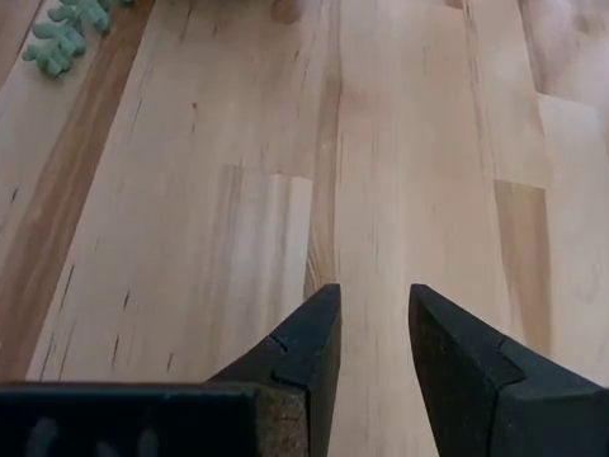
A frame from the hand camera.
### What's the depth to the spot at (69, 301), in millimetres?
150 millimetres

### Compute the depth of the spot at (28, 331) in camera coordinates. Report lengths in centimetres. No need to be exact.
14 centimetres

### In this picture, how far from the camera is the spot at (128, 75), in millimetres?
193 millimetres

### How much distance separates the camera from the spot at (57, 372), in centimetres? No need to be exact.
14 centimetres

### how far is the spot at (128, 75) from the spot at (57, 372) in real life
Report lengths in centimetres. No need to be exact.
13 centimetres

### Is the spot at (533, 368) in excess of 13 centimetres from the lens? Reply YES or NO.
NO

